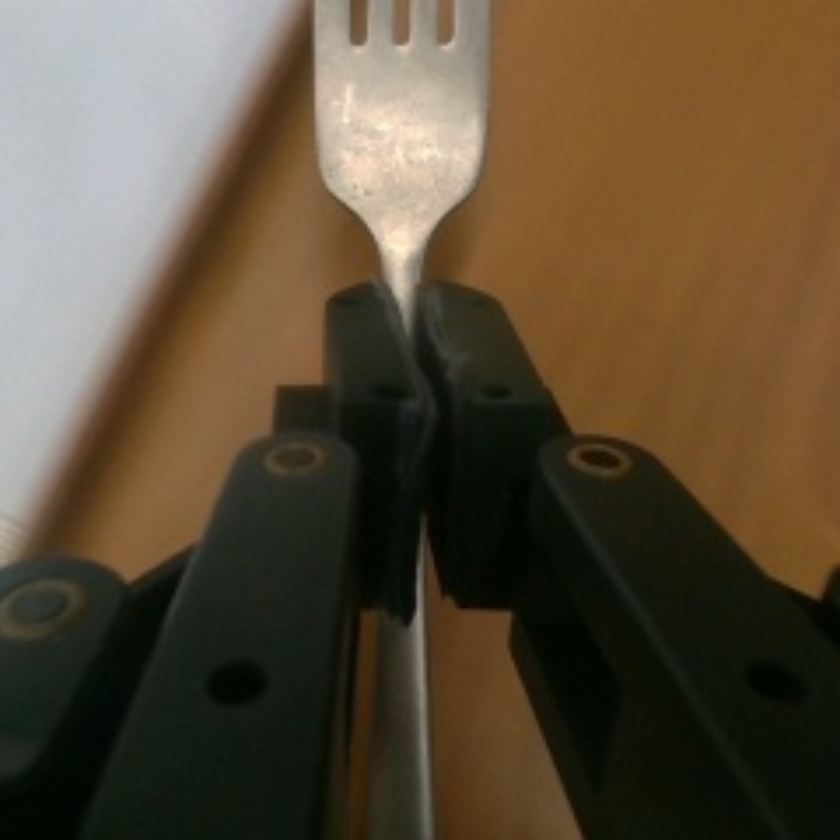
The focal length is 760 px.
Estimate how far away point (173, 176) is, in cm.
13.3
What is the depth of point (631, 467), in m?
0.08
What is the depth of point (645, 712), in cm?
5.8
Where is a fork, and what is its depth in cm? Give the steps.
Location: (400, 92)
Opposite edges: (320, 166), (481, 166)
Apparent size = 481 - 320 = 161 px
Real size ≈ 2.3 cm
Depth = focal length × real size / apparent size = 760 × 2.3 / 161 = 10.9 cm
